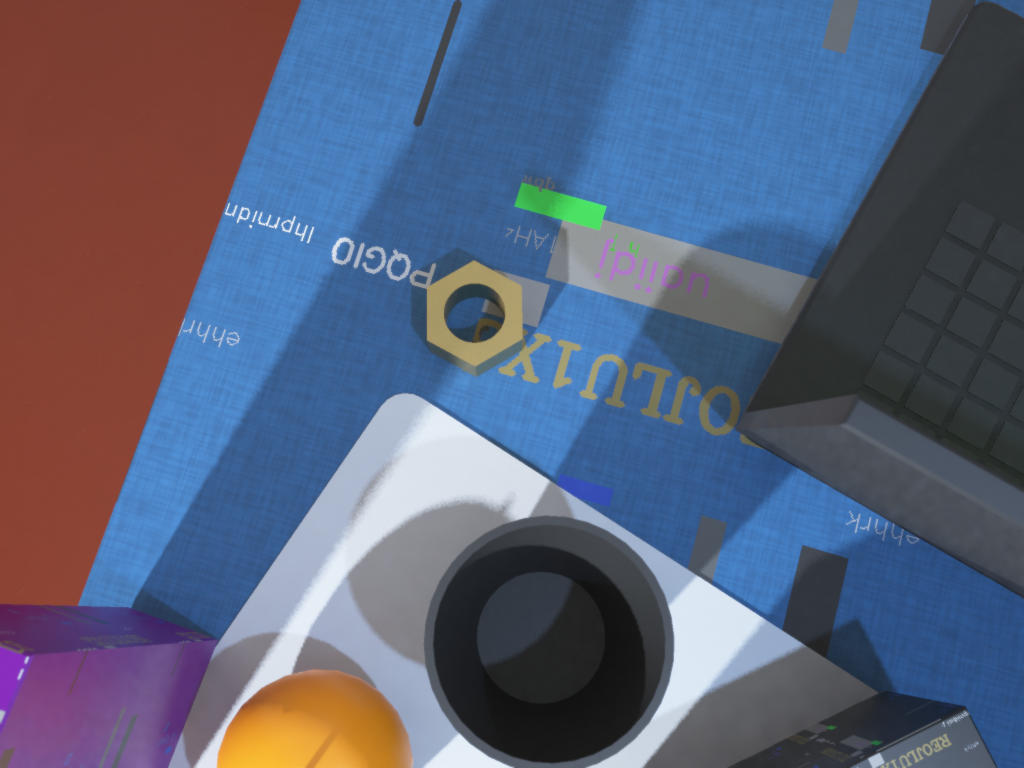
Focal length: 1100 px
1. Looking at this photo, is the nut at column 467, row 288 or point column 604, row 707 farther from where the picture was taken?
the nut at column 467, row 288
2. Depth check: which is nearer the camera, point column 1003, row 128 or point column 41, row 657?
point column 41, row 657
3. I'm wondering how far the nut at column 467, row 288 is from point column 937, row 762.
~24.4 cm
